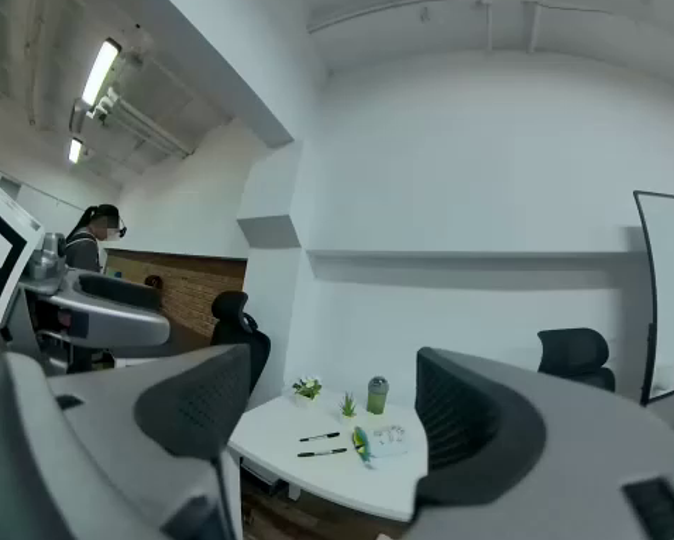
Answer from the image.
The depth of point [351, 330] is 113.9 centimeters.
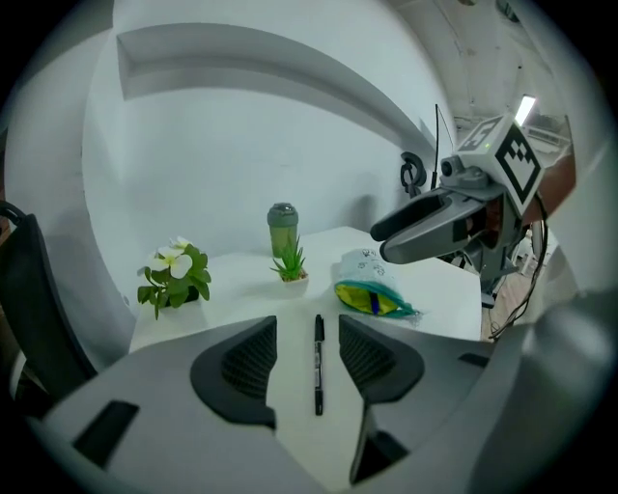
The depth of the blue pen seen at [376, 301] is 23.1 centimeters.
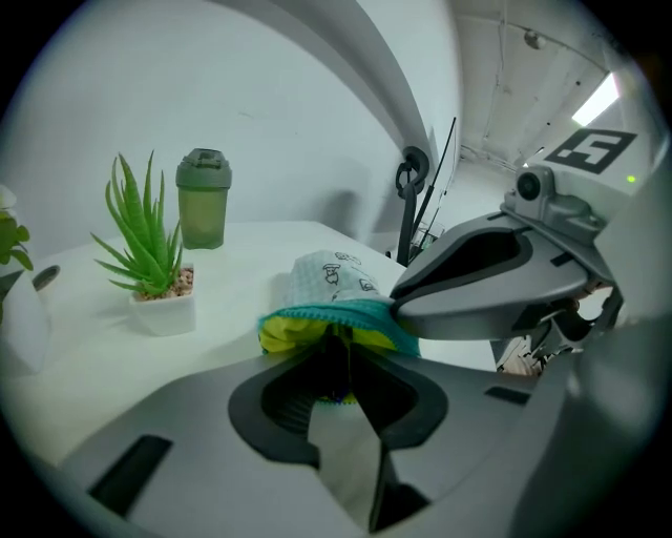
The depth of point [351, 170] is 70.4 centimeters.
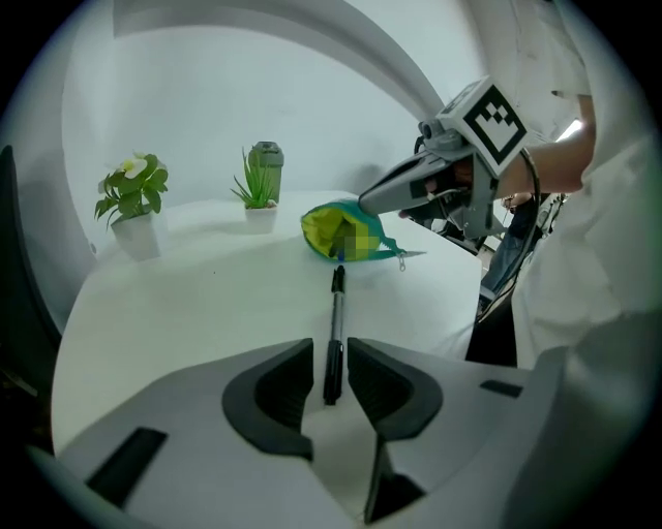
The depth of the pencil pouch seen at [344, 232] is 20.2 centimeters.
